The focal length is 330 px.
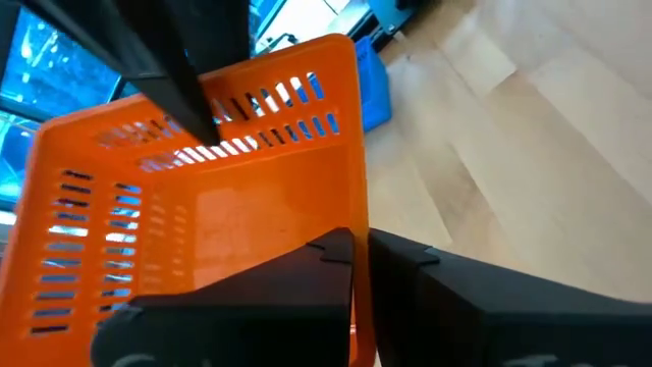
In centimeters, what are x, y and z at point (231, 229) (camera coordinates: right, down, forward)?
(-5.8, 2.6, 19.8)

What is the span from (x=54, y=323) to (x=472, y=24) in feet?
1.669

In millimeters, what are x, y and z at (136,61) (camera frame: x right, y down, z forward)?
(-65, -42, 111)

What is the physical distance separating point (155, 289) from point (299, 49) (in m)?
0.160

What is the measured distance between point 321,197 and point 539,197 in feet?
0.761

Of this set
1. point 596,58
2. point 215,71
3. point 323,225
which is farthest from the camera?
point 596,58

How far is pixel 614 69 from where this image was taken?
29.3 cm

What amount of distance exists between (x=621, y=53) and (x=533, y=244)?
7.43 inches

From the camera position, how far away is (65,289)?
0.552 feet

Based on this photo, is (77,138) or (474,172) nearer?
(77,138)

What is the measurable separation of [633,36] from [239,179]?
361 millimetres

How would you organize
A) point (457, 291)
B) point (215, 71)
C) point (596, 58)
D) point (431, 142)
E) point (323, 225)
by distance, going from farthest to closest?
point (431, 142) → point (596, 58) → point (323, 225) → point (215, 71) → point (457, 291)

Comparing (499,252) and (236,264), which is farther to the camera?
(499,252)

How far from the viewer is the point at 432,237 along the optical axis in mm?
371

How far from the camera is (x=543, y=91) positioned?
33.4cm

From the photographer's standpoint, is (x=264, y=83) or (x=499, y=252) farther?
(x=499, y=252)

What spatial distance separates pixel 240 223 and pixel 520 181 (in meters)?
0.272

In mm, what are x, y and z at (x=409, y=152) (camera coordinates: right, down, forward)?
(107, -45, 443)

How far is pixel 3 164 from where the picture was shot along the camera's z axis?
2344 mm

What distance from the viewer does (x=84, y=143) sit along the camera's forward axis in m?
0.179

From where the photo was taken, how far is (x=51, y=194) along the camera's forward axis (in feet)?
0.557

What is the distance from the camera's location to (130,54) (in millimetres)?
108

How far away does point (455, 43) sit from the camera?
44.6cm
